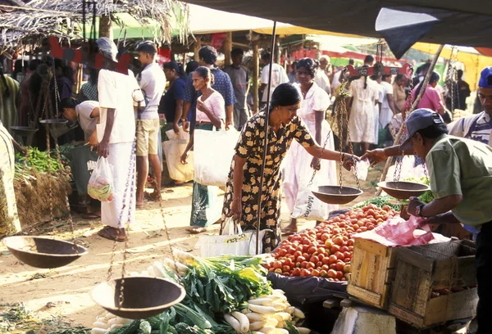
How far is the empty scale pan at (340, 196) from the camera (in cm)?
415.2
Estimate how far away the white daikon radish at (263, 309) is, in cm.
345.3
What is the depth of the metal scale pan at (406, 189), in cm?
434.6
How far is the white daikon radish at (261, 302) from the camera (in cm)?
350.2
